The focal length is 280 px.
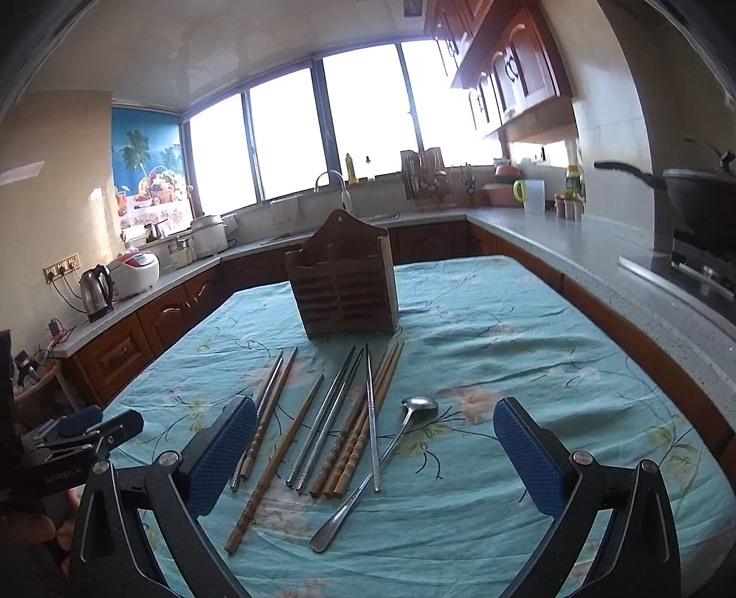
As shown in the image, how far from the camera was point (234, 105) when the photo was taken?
1.70 meters

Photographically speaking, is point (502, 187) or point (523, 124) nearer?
point (523, 124)

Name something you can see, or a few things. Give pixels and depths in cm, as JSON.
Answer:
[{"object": "brown slatted wooden utensil holder", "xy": [342, 289], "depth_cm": 39.5}, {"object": "long handle", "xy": [395, 439], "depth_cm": 22.7}]

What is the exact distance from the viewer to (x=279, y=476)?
0.666ft

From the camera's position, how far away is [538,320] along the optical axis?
0.36m

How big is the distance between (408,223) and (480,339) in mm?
1104

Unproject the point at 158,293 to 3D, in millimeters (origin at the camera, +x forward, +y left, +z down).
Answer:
(1033, 996, -102)

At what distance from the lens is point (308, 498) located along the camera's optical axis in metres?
0.18

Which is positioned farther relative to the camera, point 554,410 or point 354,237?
point 354,237

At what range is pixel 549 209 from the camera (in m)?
1.16

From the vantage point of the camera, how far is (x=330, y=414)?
0.876 feet

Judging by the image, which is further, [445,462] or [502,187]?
[502,187]

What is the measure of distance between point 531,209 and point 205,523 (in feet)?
4.78

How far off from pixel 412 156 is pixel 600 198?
118.0 centimetres

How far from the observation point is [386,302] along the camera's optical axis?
39.2cm

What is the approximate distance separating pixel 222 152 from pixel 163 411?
2.44 metres

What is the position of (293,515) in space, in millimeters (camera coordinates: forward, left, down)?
(166, 60, 148)

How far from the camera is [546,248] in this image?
0.52 metres
